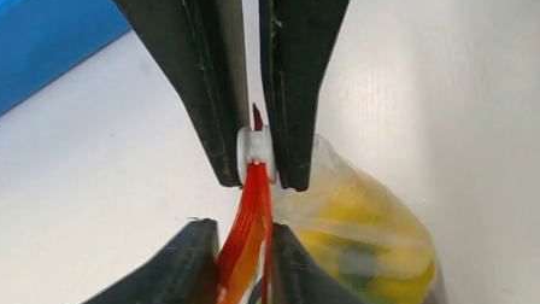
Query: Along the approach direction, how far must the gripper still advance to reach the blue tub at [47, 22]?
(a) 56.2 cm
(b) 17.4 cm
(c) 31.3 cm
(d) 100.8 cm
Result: (c) 31.3 cm
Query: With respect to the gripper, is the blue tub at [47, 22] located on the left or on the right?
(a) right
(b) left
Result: (b) left
